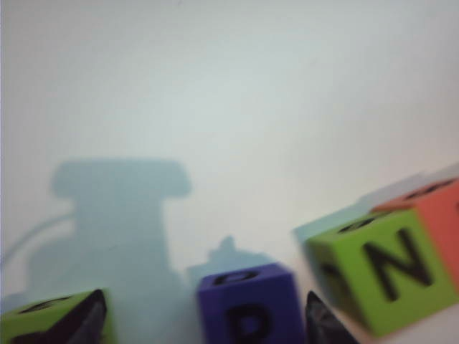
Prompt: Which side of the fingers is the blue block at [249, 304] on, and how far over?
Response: Right 1.5 cm.

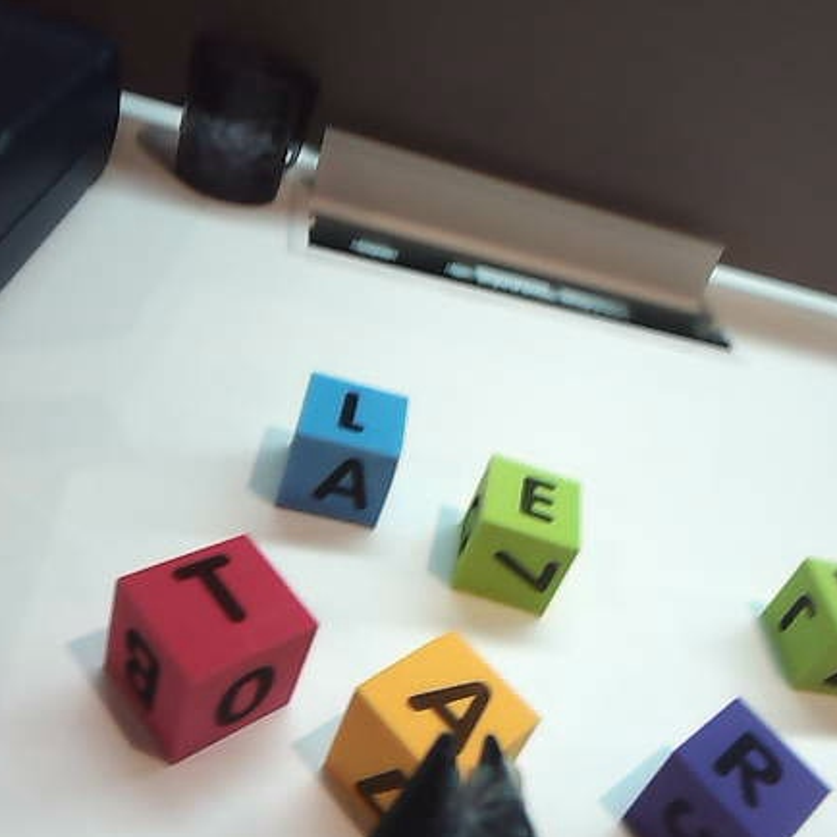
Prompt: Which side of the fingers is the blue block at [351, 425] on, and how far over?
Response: Left 9.0 cm.

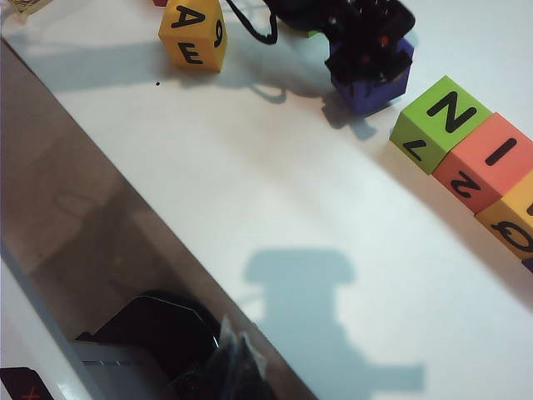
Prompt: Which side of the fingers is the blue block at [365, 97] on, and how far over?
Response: Right 8.7 cm.

